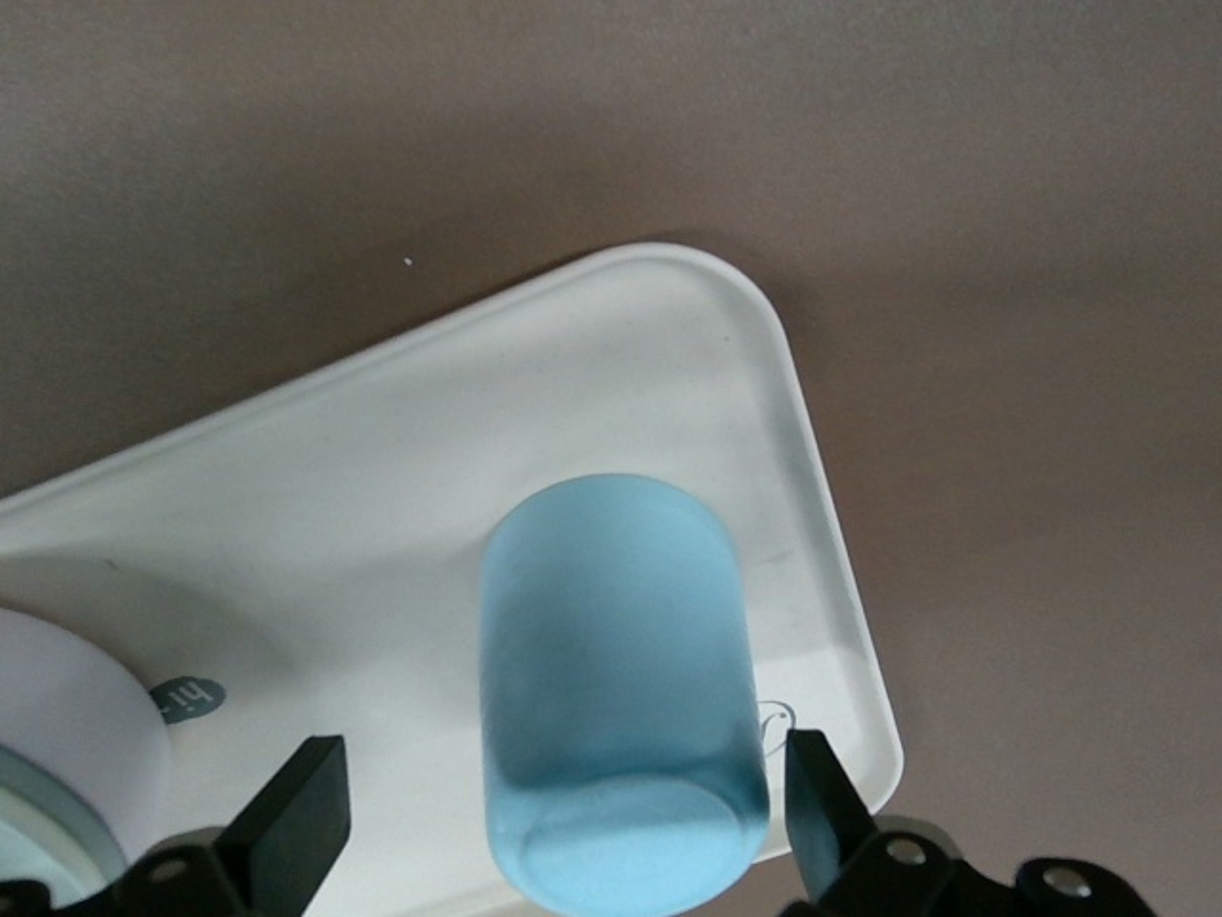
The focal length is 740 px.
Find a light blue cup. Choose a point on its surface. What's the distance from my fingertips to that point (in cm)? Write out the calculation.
Where the fingertips would meet: at (570, 746), depth: about 16.4 cm
Light blue cup: at (625, 791), depth: about 13.5 cm
Forward = object depth - fingertip depth = 13.5 - 16.4 = -2.9 cm
Right of the fingertips: about 1.2 cm
Down from the fingertips: about -0.3 cm
Distance = sqrt(forward^2 + right^2 + down^2) = sqrt((-2.9)^2 + 1.2^2 + (-0.3)^2) = 3.2 cm
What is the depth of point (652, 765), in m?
0.137
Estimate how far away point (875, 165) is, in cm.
17.0
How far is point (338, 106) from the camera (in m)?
0.156
